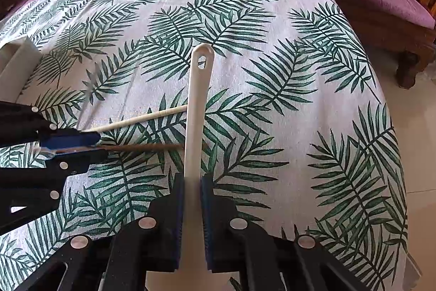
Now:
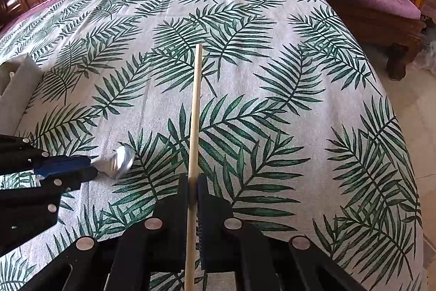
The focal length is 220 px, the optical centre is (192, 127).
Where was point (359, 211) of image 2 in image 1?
[336, 226]
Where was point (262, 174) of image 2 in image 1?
[234, 173]
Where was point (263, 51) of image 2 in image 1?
[256, 45]
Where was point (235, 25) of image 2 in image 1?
[231, 17]
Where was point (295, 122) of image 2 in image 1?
[278, 122]
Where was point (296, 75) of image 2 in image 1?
[287, 73]
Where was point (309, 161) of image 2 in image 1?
[287, 165]
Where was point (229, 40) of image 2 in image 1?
[222, 31]
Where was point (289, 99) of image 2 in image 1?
[275, 96]
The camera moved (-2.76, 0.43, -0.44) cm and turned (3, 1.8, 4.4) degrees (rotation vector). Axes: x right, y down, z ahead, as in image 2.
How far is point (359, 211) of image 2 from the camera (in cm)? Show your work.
Match in image 1: (336, 226)
Lens distortion: too large to triangulate
Depth by eye: about 13.6 cm
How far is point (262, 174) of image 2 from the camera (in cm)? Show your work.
Match in image 1: (234, 173)
Lens distortion: too large to triangulate
Depth by eye: about 17.5 cm
